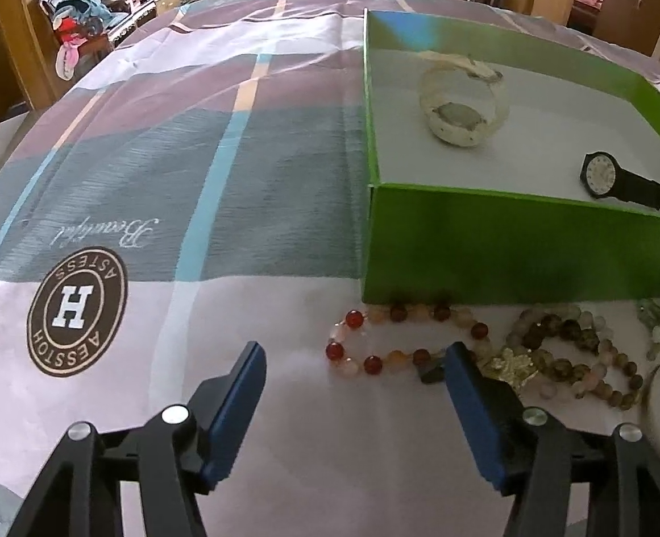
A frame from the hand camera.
- What's the depth of the point at column 125, row 501 in this frame (inches)?
- 4.2 in
- What depth does the camera see the point at column 508, row 389 at (inches)?
- 3.3 in
- Find the depth of the point at column 609, row 323. Report lengths in inches.
- 5.6 in
- Need depth of the point at column 465, row 19 from the camera. Report lengths in inches.
- 16.4 in
- How far off is the point at column 483, row 497 from the point at column 579, row 135 (inches)?
- 11.5 in
- Tell me the distance from the camera to the point at column 351, row 309. Report lengths in inches.
- 6.1 in
- the point at column 483, row 497 or the point at column 579, row 135 nearer to camera
- the point at column 483, row 497
- What is the direct line distance between the point at column 508, row 389 and the point at column 465, row 19 (inches)?
- 22.1 in
